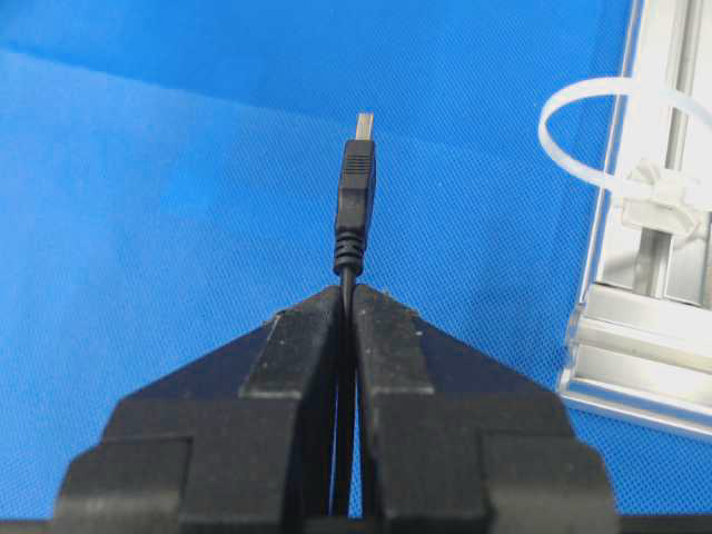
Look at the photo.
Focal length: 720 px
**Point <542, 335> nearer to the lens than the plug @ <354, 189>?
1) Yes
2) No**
2)

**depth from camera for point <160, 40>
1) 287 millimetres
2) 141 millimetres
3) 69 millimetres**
1)

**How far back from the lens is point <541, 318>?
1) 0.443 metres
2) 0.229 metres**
2)

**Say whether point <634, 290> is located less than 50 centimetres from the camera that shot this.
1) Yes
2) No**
1)

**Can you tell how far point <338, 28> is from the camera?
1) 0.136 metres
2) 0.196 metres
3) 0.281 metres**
3)

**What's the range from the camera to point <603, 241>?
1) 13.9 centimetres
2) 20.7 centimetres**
2)

